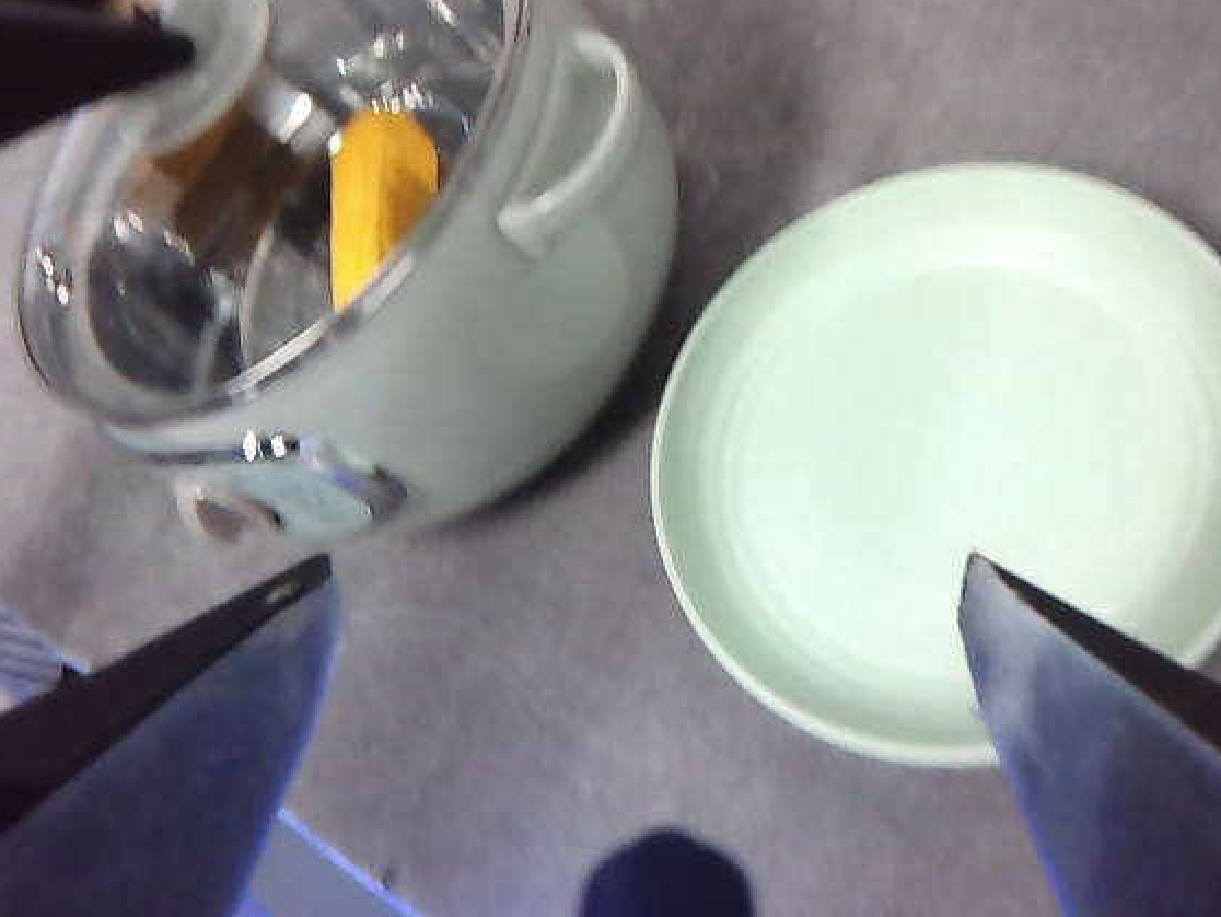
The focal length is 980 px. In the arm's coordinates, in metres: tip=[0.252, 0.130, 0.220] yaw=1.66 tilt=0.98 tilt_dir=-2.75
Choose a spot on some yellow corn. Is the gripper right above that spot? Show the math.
Yellow corn: pixel (377, 195)
Where the gripper would land: (928, 812)
Offset right in the image ≈ -0.172 m
Offset up in the image ≈ 0.227 m
Image right, in the arm's axes = (cos(yaw), sin(yaw)) = (cos(1.66), sin(1.66)) = (-0.089, 0.996)
Image up, in the arm's axes = (-sin(yaw), cos(yaw)) = (-0.996, -0.089)
Move = offset right × image right + offset up × image up = -0.172 × (-0.089, 0.996) + 0.227 × (-0.996, -0.089) = (-0.211, -0.192) m
Target = tip + move = (0.252, 0.130) + (-0.211, -0.192) = (0.041, -0.062) m
Distance to move = √((-0.211)² + (-0.192)²) = 0.285 m
Lined up (within 0.02 m)? 0.285 ≥ 0.02, so no
